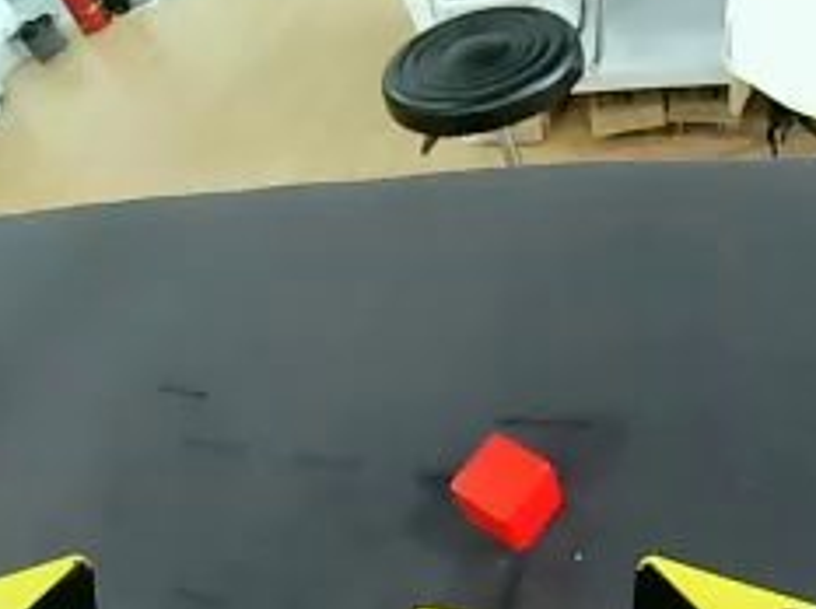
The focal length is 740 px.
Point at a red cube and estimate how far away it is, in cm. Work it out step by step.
Location: (502, 491)
Edges: (480, 528), (537, 457)
Size in pixels = √((537 − 480)² + (528 − 457)²) = 91 px
True size ≈ 3.5 cm
Distance = focal length × true size ÷ size in pixels = 740 × 3.5 ÷ 91 = 28.5 cm
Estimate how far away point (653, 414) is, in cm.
30.4
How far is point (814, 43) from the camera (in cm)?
97.6
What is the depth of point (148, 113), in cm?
289.8
